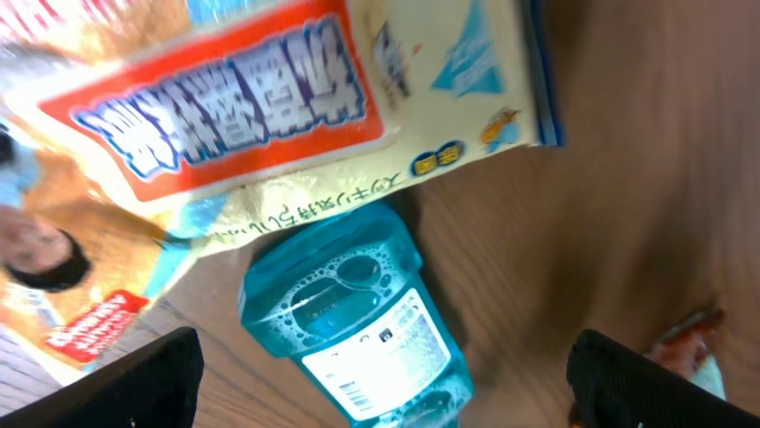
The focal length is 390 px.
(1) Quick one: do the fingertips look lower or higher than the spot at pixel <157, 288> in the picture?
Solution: Lower
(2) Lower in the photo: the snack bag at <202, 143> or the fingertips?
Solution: The fingertips
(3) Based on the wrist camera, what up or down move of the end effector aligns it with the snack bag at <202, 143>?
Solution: 0.042 metres up
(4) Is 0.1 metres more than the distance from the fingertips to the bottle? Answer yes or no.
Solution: Yes
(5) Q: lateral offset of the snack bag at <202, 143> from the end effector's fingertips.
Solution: 0.052 metres to the left
